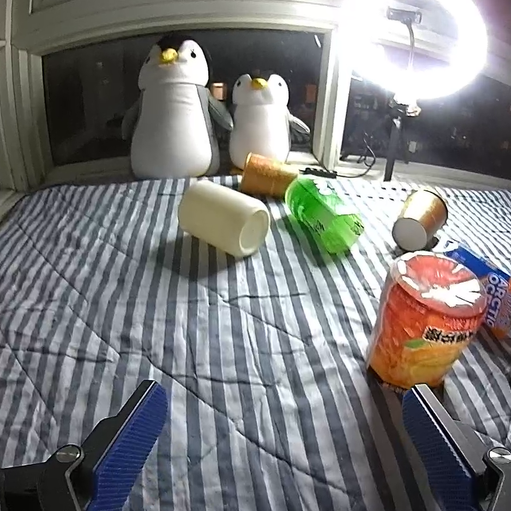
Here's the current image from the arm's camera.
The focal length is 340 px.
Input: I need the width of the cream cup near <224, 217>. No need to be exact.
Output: 7 centimeters
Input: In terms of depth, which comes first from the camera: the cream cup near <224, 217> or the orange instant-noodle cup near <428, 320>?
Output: the orange instant-noodle cup
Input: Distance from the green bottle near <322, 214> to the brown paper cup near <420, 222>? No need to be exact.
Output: 14 centimeters
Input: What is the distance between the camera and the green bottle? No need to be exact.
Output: 42 centimeters
